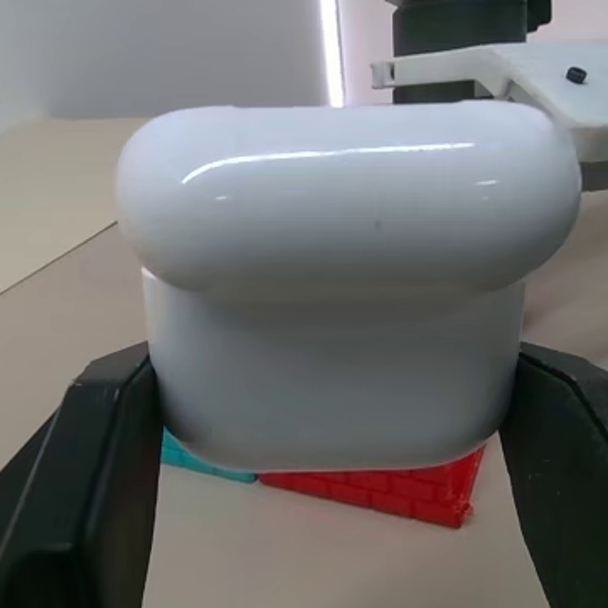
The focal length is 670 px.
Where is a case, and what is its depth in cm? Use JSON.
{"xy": [342, 282], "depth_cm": 7.3}
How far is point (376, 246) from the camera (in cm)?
7.0
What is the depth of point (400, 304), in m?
0.080
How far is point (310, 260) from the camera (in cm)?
7.1
